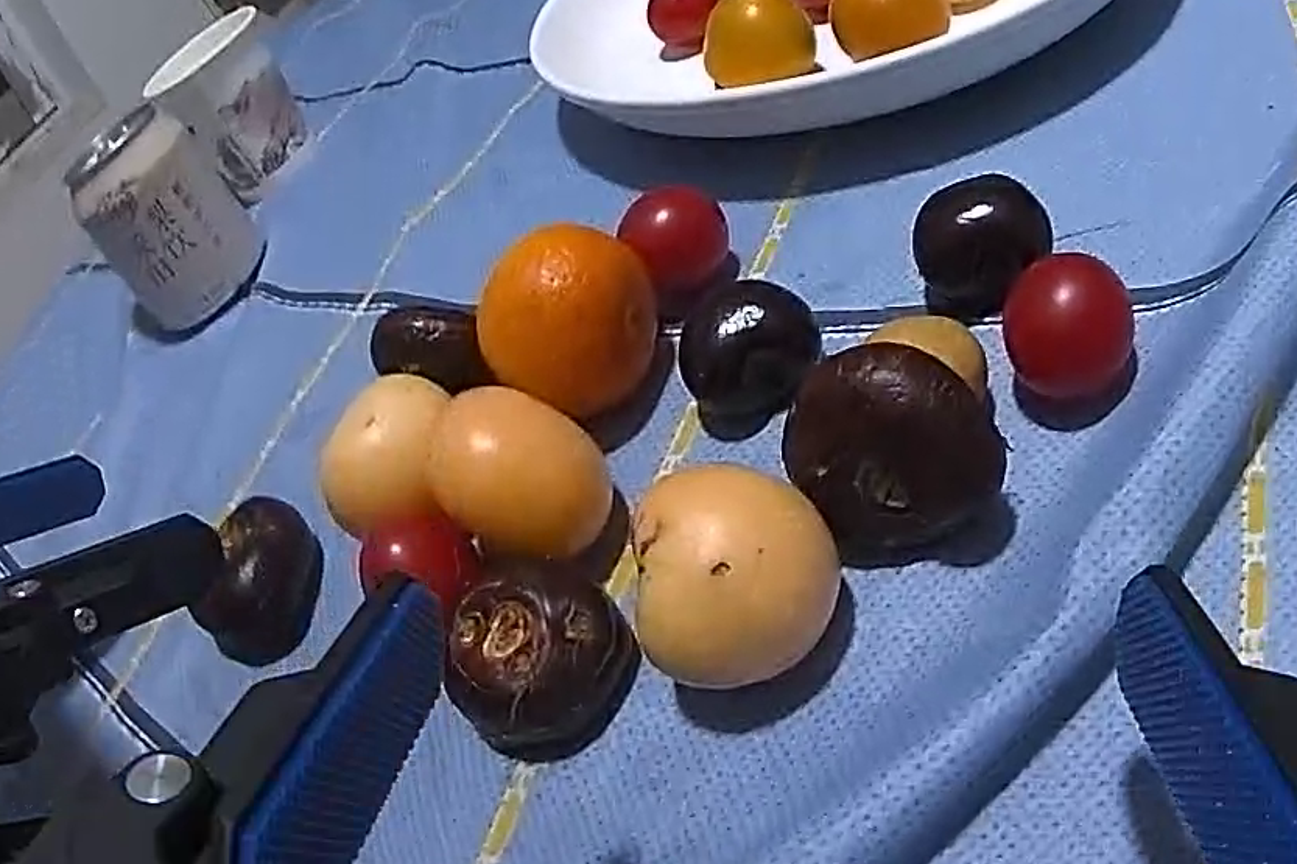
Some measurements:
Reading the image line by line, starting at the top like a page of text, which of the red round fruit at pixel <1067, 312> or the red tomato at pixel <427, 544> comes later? the red tomato
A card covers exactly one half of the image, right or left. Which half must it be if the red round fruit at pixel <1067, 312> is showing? left
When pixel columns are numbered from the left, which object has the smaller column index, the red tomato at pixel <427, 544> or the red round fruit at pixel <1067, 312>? the red tomato
